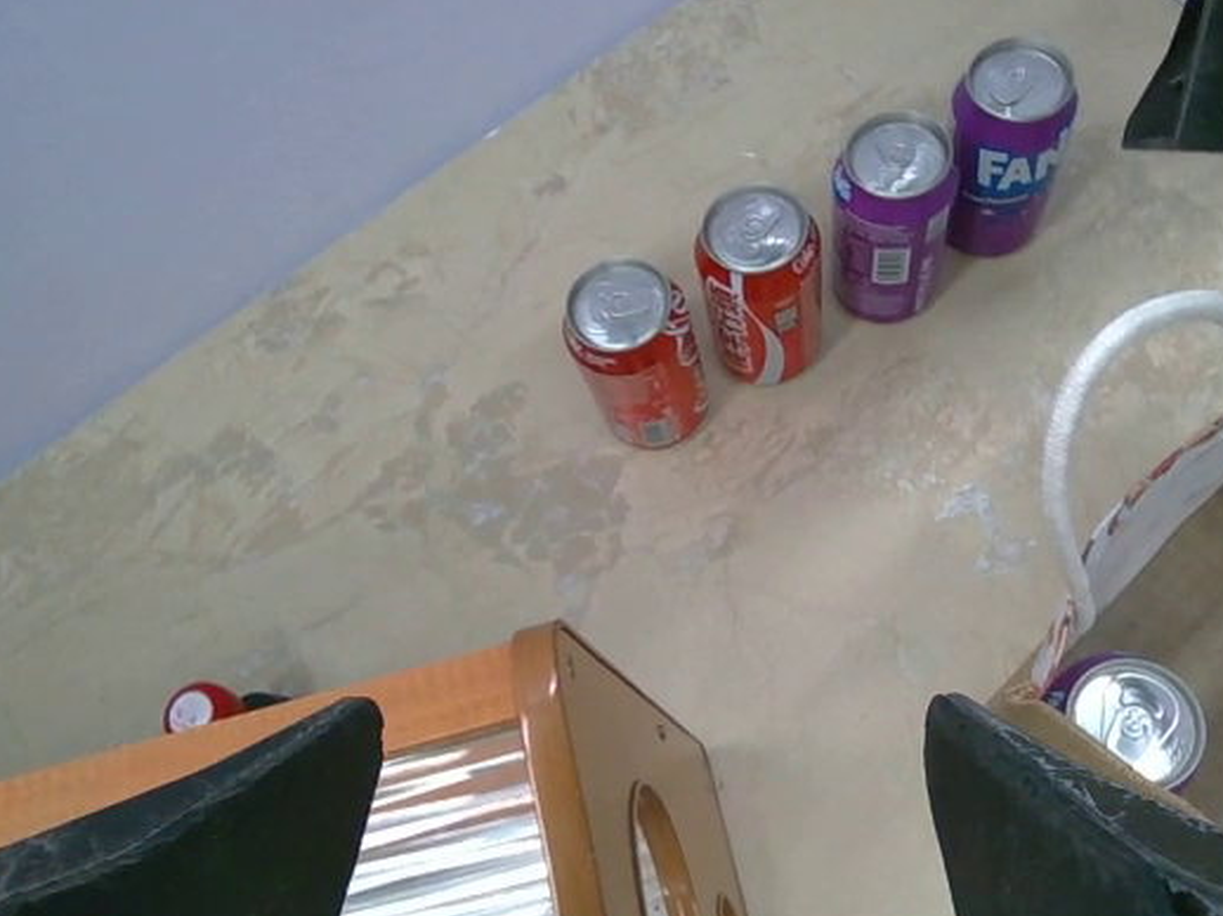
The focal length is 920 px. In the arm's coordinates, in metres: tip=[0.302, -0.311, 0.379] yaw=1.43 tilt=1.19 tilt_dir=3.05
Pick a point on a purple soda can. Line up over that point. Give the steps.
Purple soda can: at (1016, 95)
Spot straight below the gripper: (772, 843)
Offset right in the picture ≈ 0.143 m
Offset up in the picture ≈ 0.354 m
Picture right, in the arm's axes = (cos(yaw), sin(yaw)) = (cos(1.43), sin(1.43)) = (0.140, 0.990)
Picture up, in the arm's axes = (-sin(yaw), cos(yaw)) = (-0.990, 0.140)
Move = offset right × picture right + offset up × picture up = 0.143 × (0.140, 0.990) + 0.354 × (-0.990, 0.140) = (-0.330, 0.191) m
Goal = tip + move = (0.302, -0.311) + (-0.330, 0.191) = (-0.028, -0.120) m
Distance to move = √((-0.330)² + 0.191²) = 0.381 m
Lined up before moving (within 0.02 m)? 0.381 ≥ 0.02, so no
